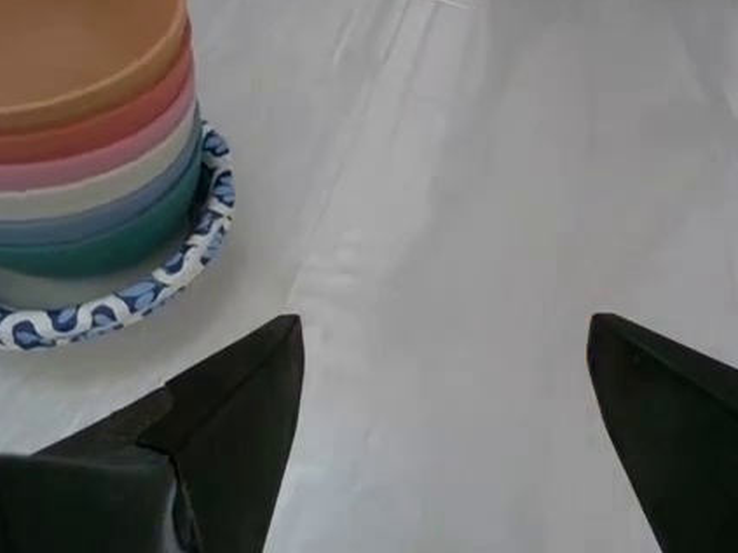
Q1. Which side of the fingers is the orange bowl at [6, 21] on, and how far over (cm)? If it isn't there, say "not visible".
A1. Left: 22.3 cm

